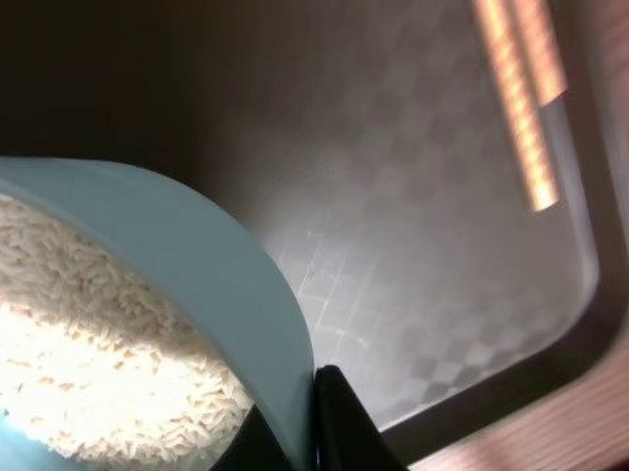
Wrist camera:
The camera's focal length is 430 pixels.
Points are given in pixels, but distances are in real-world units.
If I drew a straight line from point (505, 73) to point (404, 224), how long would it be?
It comes to 7.0 cm.
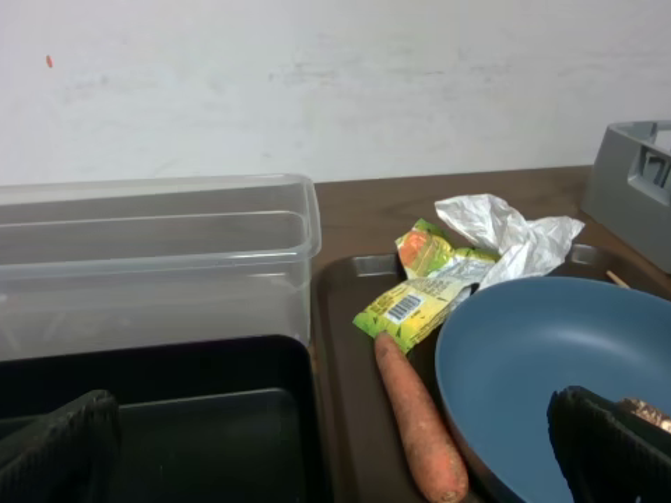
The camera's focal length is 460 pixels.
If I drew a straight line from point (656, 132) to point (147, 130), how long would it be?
It comes to 60.0 cm.
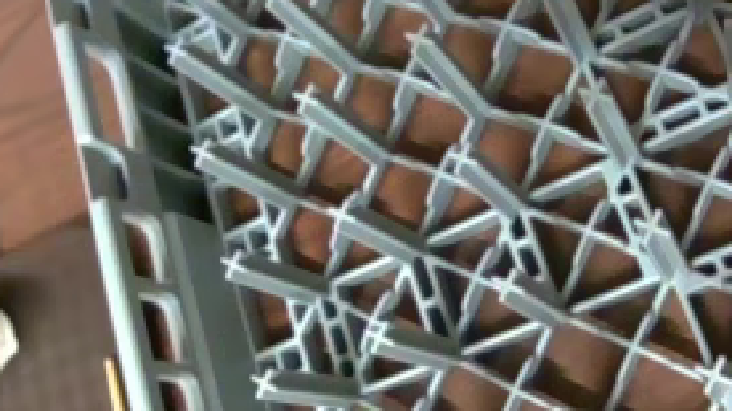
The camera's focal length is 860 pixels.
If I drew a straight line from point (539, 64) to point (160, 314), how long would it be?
It comes to 21.1 cm.
